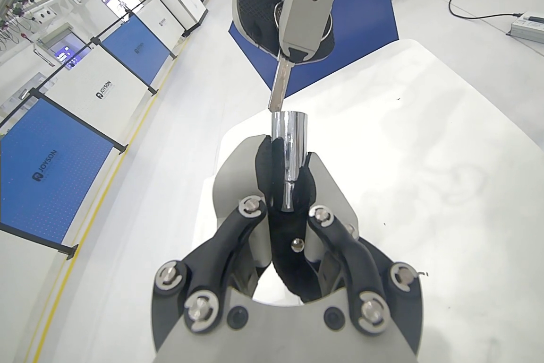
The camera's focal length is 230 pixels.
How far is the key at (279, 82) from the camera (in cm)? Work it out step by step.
Physical size: about 2.8 cm
Edges: (272, 112), (286, 60)
Apparent size = sqrt((286 - 272)^2 + (112 - 60)^2) = 54 px
Distance from the camera = focal length * physical size / apparent size = 230 * 2.8 / 54 = 11.9 cm
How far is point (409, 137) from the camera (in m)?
0.39
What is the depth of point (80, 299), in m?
1.65
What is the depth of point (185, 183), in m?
1.82
